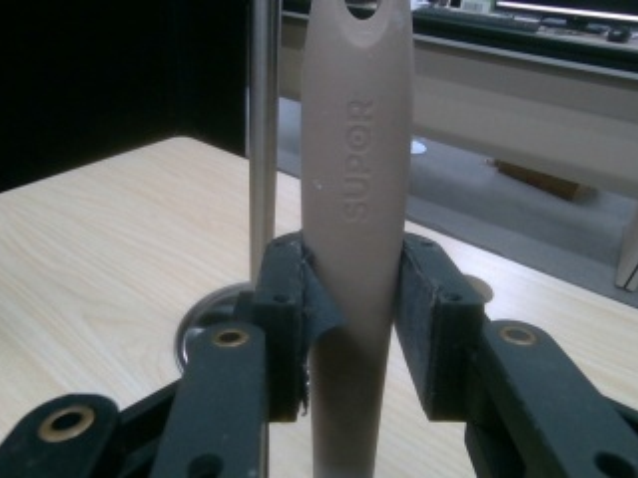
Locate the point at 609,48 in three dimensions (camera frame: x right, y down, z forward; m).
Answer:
(0.640, -0.420, 0.961)

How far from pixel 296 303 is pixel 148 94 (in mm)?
1720

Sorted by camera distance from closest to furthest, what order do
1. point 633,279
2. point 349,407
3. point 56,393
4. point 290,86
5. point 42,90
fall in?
point 349,407, point 56,393, point 42,90, point 633,279, point 290,86

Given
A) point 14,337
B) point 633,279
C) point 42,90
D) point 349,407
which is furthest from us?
point 633,279

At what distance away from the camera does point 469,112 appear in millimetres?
1641

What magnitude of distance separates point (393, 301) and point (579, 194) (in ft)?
8.336

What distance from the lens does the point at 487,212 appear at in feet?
6.800

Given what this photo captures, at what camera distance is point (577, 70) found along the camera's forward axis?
1.395 metres

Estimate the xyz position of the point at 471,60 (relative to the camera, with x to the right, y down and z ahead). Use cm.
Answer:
(54.5, -63.7, 155.2)

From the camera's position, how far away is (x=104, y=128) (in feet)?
4.863

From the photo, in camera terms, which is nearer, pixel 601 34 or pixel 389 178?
pixel 389 178

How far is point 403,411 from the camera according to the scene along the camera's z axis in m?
0.333

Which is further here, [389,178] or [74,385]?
[74,385]

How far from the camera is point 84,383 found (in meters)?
0.328

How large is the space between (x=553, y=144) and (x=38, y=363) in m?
1.649

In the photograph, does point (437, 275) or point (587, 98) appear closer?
point (437, 275)

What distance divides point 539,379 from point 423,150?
8.805 ft

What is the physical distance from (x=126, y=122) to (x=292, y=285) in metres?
1.681

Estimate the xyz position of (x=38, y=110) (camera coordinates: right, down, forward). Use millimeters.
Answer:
(-844, -388, 1281)

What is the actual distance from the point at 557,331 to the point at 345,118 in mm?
419

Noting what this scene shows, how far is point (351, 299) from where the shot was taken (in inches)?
3.78

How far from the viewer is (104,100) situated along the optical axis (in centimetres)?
144.7

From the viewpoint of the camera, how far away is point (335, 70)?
8.1 cm
